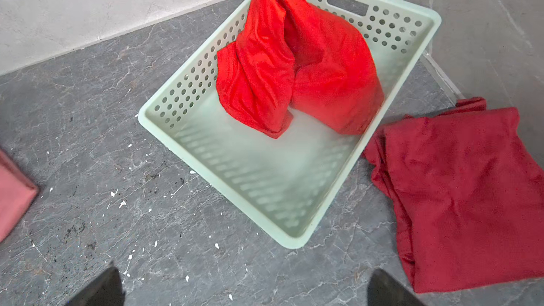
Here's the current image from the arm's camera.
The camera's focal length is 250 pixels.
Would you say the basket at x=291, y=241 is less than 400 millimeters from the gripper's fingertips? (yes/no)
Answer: Yes
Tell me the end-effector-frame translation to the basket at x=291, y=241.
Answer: Right: 44 millimeters, then down: 101 millimeters, then forward: 106 millimeters
